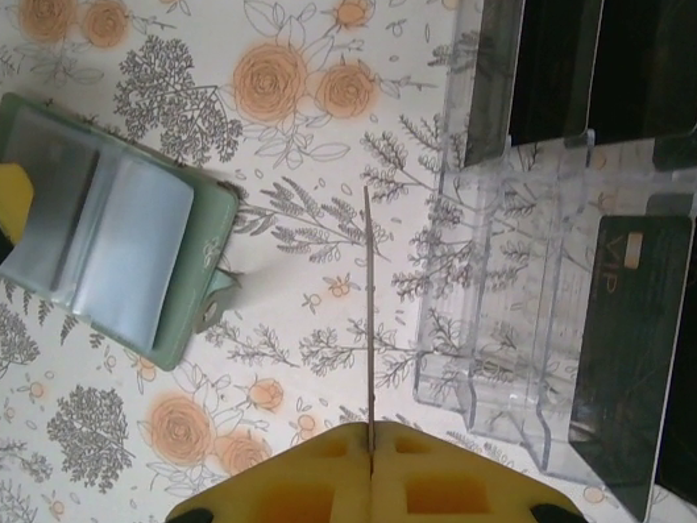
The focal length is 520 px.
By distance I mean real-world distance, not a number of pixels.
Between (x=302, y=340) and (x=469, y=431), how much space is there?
93mm

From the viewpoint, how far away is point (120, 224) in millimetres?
281

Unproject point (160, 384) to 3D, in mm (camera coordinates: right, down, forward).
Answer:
(-105, 68, 290)

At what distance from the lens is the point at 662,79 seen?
14.2 cm

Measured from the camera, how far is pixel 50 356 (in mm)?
309

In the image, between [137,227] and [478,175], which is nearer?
[478,175]

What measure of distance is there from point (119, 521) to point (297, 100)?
0.258 meters

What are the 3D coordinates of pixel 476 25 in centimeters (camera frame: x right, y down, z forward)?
(5.9, -10.9, 23.2)

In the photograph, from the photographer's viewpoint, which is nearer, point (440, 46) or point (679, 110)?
point (679, 110)

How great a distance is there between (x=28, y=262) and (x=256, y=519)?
0.291 m

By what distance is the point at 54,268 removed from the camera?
294 mm

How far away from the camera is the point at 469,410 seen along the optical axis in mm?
244

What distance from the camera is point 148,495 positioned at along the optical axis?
29.6cm

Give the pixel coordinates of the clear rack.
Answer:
(505, 278)

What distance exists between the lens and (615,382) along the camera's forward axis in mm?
160

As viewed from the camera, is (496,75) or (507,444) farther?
(507,444)

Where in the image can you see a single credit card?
[369,304]

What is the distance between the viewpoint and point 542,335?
23.3cm

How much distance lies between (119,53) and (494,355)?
256 mm
